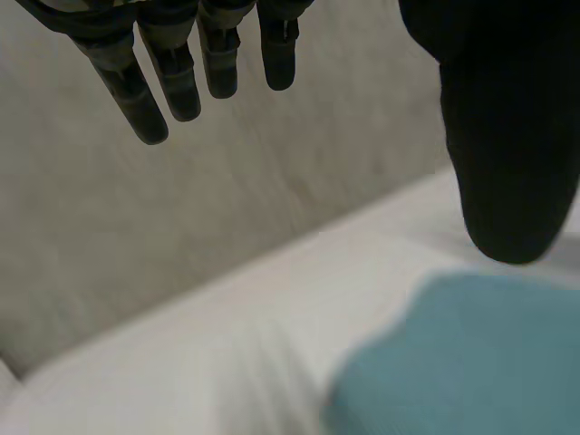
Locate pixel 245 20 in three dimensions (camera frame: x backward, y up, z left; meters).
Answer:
(-0.618, 0.351, 0.080)

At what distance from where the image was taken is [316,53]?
0.669 metres

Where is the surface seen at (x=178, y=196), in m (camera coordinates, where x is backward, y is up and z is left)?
(-0.645, 0.044, 0.205)

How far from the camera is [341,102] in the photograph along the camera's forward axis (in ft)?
2.310

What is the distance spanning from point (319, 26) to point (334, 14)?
39 mm

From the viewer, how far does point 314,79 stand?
678 millimetres

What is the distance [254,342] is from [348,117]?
473 millimetres

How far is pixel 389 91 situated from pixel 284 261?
0.411 metres

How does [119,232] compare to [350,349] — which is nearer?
[350,349]

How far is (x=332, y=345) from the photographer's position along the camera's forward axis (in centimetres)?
41.1

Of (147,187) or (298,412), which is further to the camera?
(147,187)

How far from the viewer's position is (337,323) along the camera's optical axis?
1.456 feet

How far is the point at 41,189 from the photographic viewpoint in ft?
1.892

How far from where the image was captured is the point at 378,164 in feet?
2.486

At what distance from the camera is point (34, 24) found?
20.94 inches

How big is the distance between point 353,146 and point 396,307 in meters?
0.398

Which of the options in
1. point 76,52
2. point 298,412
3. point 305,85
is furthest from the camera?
point 305,85

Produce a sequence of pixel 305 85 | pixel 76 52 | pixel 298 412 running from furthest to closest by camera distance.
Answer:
pixel 305 85 → pixel 76 52 → pixel 298 412

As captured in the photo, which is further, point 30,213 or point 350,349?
point 30,213

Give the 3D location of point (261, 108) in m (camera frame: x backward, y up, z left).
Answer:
(-0.658, 0.208, 0.054)

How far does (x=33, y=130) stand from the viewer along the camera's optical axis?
55.7cm

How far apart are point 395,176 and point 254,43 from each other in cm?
39.5

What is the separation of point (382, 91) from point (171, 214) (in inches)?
19.09
